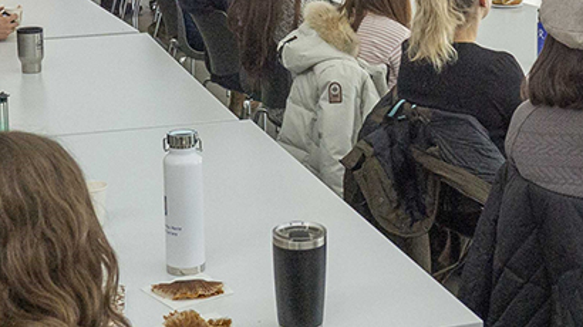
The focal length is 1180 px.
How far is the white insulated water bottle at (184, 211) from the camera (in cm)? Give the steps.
Opposite edges: (182, 129), (186, 276)
Actual size ≈ 24.9 cm
Size in pixels = sqrt((186 - 182)^2 + (276 - 129)^2) = 147 px
Depth = focal length * actual size / size in pixels = 1180 * 24.9 / 147 = 199.9 cm
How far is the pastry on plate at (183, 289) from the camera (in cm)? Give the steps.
Opposite edges: (150, 289), (224, 289)
Actual size ≈ 12.0 cm
Size in pixels = 224 - 150 = 74 px
Depth = focal length * actual size / size in pixels = 1180 * 12.0 / 74 = 191.4 cm
